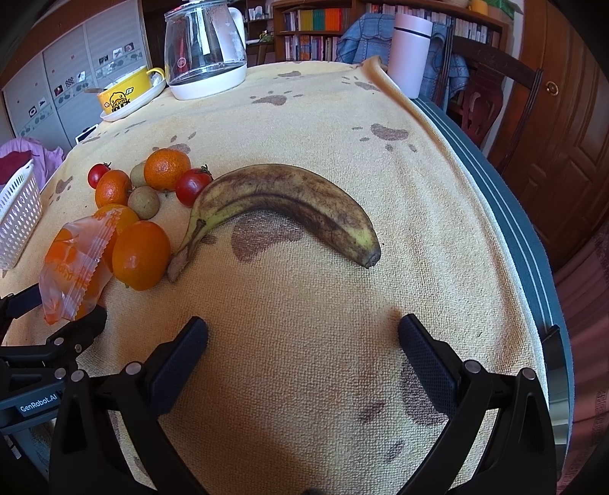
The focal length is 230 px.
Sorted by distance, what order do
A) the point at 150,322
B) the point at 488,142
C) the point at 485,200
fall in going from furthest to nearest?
1. the point at 488,142
2. the point at 485,200
3. the point at 150,322

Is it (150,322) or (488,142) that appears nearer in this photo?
(150,322)

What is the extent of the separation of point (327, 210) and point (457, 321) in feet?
0.316

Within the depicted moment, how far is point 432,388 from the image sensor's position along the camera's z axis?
6.7 cm

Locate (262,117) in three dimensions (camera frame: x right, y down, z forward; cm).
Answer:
(-4.5, -15.0, 23.1)

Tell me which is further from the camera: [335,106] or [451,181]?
[335,106]

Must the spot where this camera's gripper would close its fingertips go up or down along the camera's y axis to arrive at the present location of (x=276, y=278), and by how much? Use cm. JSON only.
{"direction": "up", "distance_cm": 2.1}

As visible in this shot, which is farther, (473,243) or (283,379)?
(473,243)

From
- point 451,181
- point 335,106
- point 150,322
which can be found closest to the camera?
point 150,322

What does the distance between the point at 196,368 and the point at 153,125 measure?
1.062 ft

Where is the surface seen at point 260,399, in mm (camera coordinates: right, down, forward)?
(-19, 67, 90)

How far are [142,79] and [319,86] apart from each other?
15.05 inches

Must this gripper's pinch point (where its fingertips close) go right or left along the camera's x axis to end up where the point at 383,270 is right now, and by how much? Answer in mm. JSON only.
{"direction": "right", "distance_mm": 44}

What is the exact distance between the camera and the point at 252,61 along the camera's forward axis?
1.870m

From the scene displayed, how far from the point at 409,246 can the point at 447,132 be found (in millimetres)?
236

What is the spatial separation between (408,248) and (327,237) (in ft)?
0.177

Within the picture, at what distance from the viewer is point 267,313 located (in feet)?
0.376

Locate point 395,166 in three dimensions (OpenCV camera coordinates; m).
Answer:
(0.080, -0.072, 0.181)

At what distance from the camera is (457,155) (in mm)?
194

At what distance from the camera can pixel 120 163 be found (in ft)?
0.687

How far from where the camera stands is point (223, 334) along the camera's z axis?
10.8 centimetres

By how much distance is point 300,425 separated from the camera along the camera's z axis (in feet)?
0.270

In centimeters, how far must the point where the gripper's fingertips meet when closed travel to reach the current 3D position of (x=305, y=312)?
1.6

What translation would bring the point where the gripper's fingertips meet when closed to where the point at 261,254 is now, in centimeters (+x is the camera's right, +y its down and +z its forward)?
(-2.5, -3.4, 0.5)

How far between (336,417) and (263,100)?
331 millimetres

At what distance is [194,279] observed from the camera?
12.5 centimetres

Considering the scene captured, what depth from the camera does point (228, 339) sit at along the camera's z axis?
0.106 m
